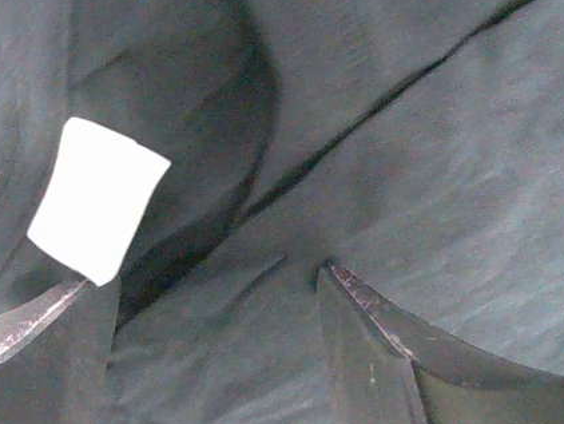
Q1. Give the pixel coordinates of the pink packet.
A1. I can't tell, because I don't see any pink packet.

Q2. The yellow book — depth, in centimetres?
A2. I can't spot any yellow book.

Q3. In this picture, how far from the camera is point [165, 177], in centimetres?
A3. The camera is 12.6 cm from point [165, 177].

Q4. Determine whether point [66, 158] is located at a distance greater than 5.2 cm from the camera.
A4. yep

